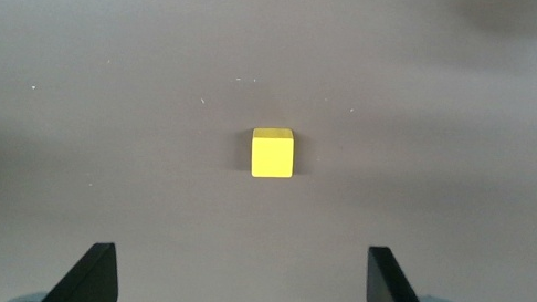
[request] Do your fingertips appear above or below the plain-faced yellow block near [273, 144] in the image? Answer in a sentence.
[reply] In the image, the fingertips are below the plain-faced yellow block near [273, 144].
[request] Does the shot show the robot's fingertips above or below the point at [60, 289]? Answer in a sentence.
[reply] The robot's fingertips appear above the point at [60, 289] in the shot.
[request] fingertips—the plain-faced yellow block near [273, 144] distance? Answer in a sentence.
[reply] From the end effector fingertips to the plain-faced yellow block near [273, 144] it is 35.0 cm.
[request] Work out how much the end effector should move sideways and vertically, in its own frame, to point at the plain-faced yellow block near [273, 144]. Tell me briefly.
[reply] It's 1.3 cm to the right and 3.2 cm down.
